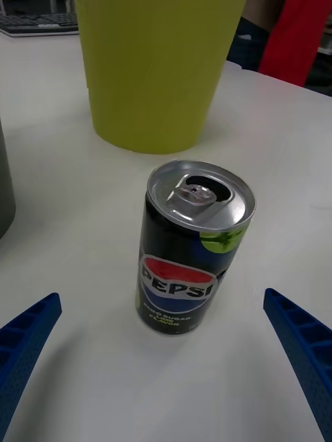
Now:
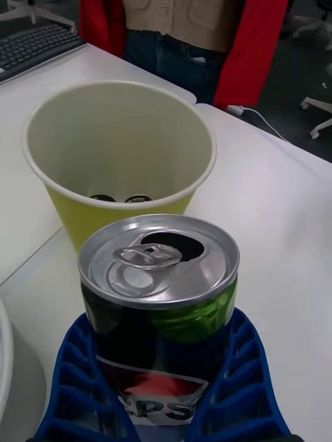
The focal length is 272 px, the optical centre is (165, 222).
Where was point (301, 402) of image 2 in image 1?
out of view
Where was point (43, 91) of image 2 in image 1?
hidden
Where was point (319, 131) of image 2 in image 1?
out of view
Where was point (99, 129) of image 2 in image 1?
out of view
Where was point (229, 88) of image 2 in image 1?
[276, 66]
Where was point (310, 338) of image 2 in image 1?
out of view
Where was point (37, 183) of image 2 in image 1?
[67, 85]
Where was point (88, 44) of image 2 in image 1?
hidden
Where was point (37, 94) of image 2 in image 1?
hidden
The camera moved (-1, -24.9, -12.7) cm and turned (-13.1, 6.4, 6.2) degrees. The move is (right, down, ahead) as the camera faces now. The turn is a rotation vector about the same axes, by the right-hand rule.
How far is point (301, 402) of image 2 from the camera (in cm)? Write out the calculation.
In image 1: out of view, so can't triangulate
Depth by eye ≈ 37.5 cm
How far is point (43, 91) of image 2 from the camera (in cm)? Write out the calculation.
In image 1: hidden, so can't triangulate
Depth by eye ≈ 67.6 cm
